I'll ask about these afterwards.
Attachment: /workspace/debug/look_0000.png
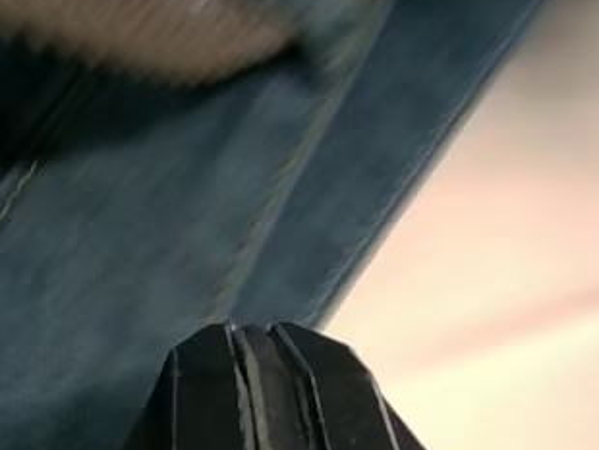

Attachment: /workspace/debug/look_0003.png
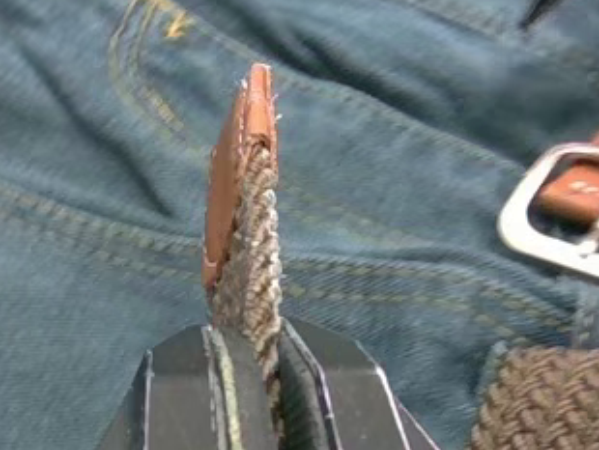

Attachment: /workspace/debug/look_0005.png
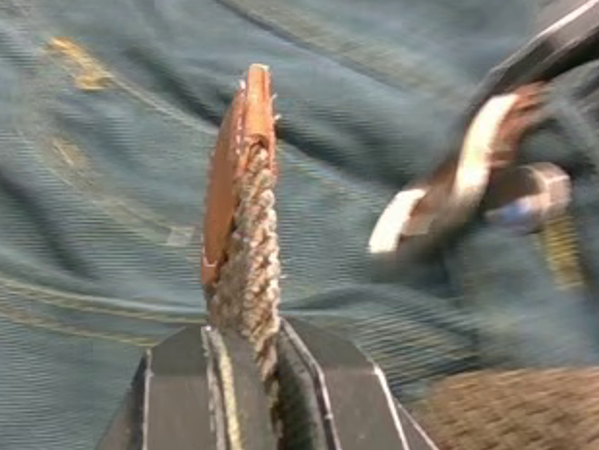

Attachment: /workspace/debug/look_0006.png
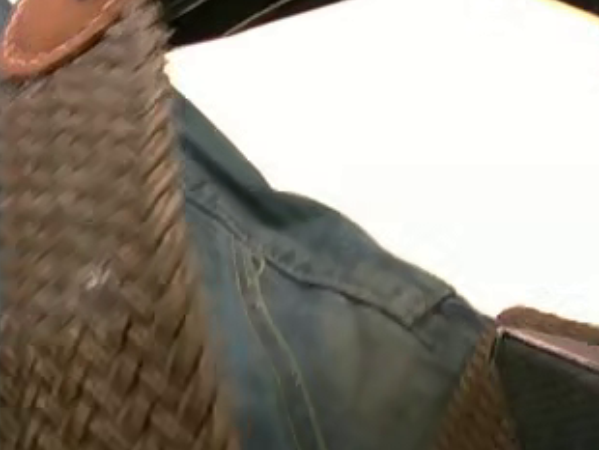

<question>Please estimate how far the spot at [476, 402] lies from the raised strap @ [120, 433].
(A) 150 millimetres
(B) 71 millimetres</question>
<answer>A</answer>
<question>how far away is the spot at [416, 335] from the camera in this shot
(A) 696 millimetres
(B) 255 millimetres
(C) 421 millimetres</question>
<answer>B</answer>
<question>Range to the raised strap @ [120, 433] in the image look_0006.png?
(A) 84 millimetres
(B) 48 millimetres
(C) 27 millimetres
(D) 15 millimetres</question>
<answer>A</answer>
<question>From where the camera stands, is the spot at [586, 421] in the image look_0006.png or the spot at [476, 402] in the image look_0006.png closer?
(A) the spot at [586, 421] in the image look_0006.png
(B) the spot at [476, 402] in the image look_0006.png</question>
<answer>A</answer>
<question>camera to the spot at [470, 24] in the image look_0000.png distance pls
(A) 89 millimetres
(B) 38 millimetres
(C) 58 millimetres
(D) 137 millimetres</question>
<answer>D</answer>
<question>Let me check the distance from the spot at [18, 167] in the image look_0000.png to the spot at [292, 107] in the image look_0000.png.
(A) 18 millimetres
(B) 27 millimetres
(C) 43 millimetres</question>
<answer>C</answer>
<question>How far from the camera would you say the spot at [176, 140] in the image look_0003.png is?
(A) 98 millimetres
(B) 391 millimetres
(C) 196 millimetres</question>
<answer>C</answer>
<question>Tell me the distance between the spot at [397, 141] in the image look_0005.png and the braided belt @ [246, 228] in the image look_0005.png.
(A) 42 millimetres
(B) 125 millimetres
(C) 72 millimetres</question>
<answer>B</answer>
